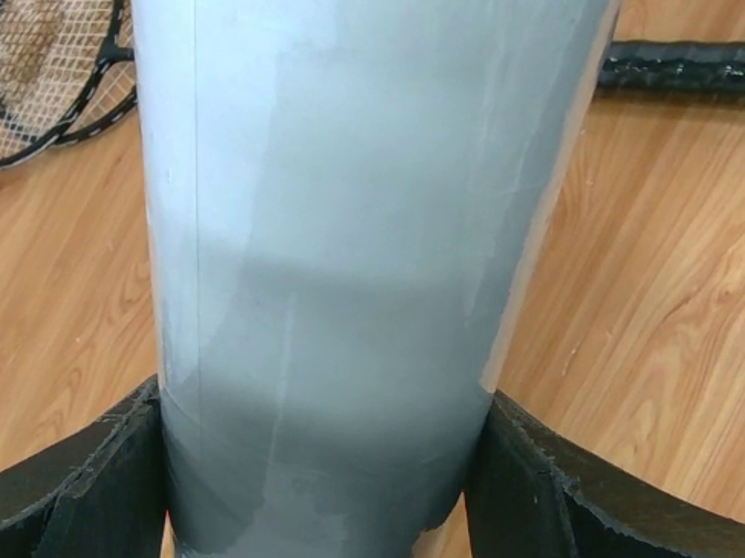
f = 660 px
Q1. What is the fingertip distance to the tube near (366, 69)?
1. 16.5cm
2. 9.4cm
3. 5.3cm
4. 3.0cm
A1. 2

